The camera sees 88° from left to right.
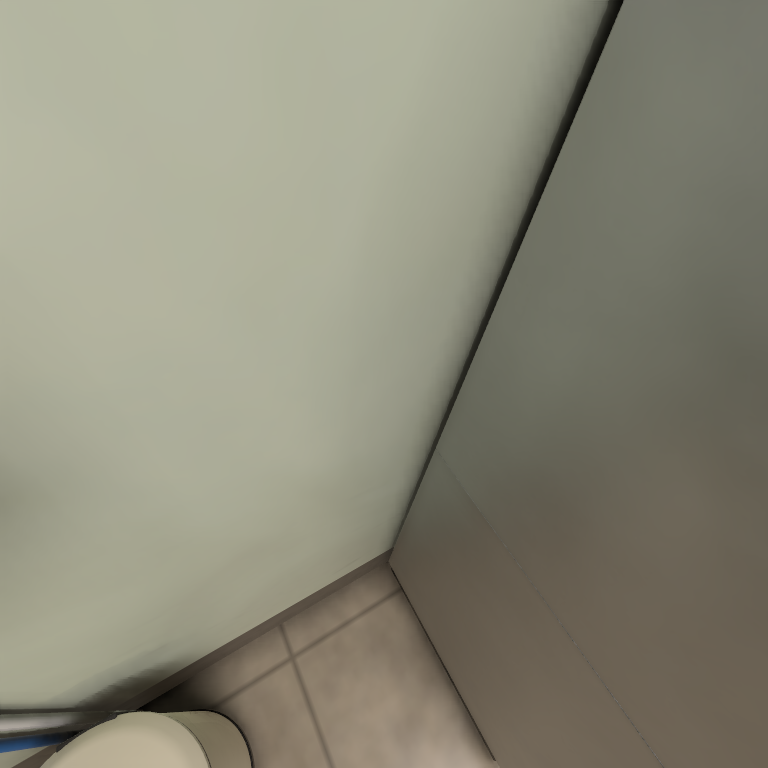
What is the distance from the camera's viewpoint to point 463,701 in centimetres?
85.6

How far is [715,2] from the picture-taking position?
0.170m

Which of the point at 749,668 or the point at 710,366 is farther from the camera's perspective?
the point at 749,668

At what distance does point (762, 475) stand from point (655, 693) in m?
0.250

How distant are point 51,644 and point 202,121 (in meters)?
0.527

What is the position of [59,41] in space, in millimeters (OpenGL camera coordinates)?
(-100, 106, -122)

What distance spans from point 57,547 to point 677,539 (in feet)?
1.480

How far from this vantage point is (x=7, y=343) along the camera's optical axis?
177 millimetres

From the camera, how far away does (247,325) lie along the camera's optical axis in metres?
0.238

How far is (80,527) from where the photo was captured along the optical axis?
0.296 meters

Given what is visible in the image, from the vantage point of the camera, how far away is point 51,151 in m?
0.139

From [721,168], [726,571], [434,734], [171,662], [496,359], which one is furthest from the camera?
[434,734]

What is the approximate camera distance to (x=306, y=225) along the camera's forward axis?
210 millimetres

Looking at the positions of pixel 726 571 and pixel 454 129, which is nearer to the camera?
pixel 454 129

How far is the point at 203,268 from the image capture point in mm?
198

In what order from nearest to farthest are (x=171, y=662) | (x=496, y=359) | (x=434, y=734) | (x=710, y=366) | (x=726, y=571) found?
(x=710, y=366), (x=726, y=571), (x=496, y=359), (x=171, y=662), (x=434, y=734)

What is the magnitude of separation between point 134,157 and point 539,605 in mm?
528

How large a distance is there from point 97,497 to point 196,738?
18.66 inches

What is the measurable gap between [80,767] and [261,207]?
2.310 feet

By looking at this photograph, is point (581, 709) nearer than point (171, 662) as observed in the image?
Yes

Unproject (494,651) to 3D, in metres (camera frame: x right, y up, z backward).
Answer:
(0.169, -0.408, -0.600)

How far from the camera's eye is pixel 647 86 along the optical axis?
201mm

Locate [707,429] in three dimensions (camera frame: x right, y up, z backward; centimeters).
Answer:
(18.9, -2.7, -23.0)
